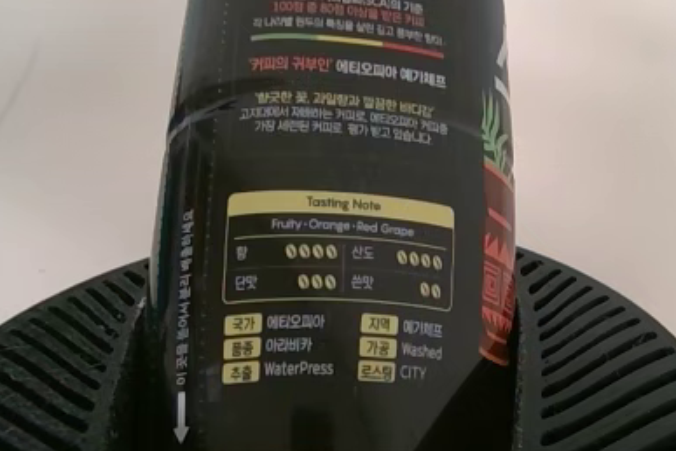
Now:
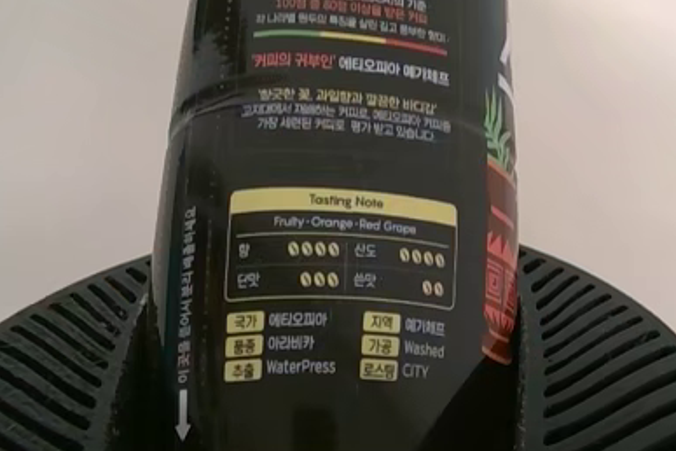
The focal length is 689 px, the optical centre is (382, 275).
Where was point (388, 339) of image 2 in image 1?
moved
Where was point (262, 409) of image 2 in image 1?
moved
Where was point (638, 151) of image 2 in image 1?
out of view
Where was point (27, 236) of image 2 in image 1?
hidden
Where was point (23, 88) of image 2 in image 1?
hidden
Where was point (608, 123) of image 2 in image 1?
out of view
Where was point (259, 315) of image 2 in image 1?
moved
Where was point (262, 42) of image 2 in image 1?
moved
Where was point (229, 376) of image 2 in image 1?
moved
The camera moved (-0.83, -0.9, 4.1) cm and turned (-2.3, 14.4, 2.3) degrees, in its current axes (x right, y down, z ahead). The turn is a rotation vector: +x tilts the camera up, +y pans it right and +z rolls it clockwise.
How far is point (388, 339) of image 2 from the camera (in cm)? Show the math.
In image 1: it moved, so can't triangulate
Depth by eye ≈ 8.9 cm
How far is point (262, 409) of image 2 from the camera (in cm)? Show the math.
In image 1: it moved, so can't triangulate
Depth by eye ≈ 8.6 cm
